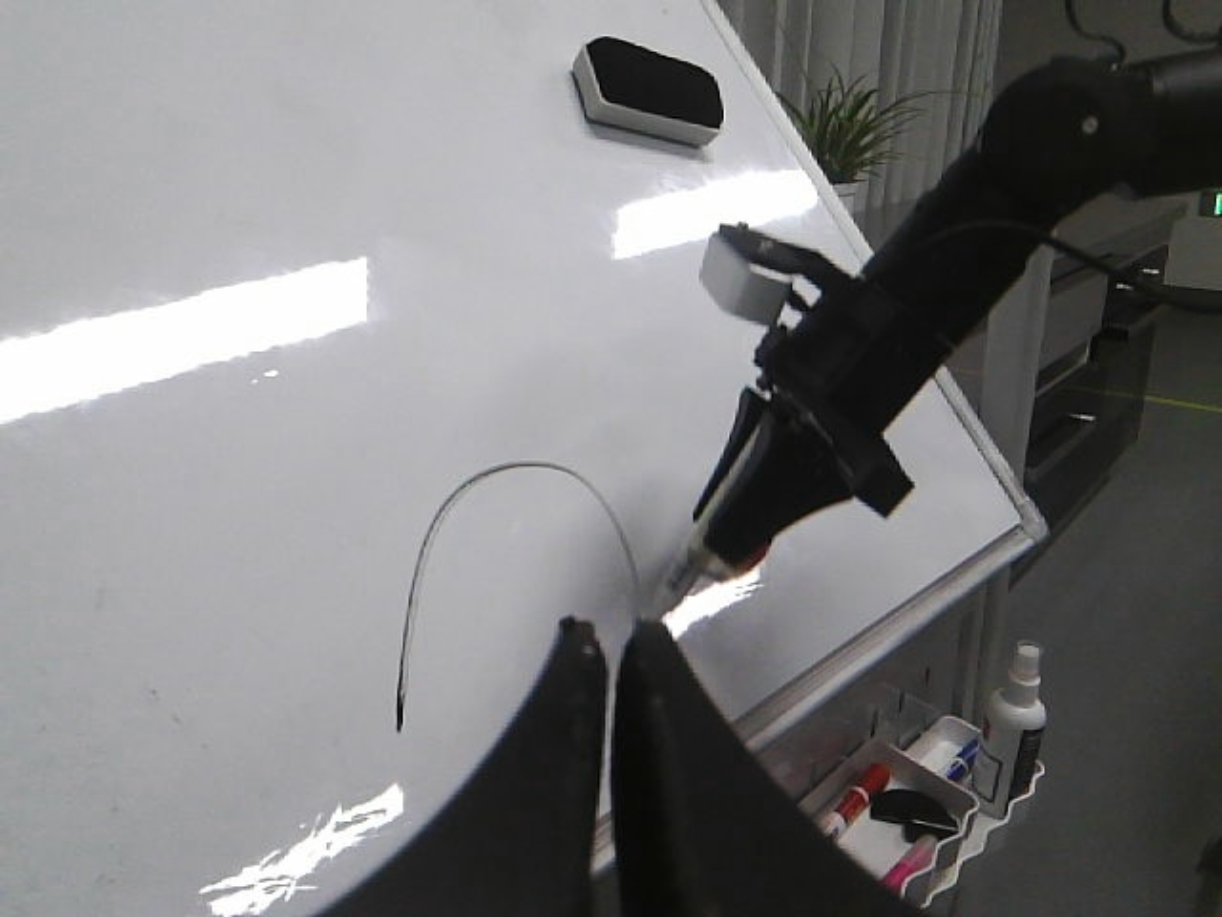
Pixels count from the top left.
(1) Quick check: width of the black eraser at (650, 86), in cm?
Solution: 6.3
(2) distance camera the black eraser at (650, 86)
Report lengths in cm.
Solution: 65.6
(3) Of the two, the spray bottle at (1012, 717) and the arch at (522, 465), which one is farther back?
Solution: spray bottle
